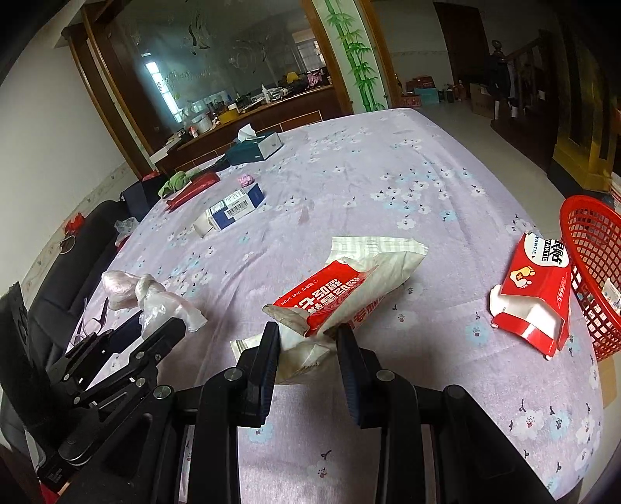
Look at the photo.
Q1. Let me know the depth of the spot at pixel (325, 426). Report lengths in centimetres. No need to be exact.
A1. 14

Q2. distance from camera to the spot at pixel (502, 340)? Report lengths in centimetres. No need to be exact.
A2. 13

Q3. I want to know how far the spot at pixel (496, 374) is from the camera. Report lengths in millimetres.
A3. 115

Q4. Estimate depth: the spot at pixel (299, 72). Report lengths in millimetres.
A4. 895

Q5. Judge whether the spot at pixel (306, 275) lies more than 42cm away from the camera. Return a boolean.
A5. False

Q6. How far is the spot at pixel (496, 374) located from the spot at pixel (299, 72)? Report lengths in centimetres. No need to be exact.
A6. 132

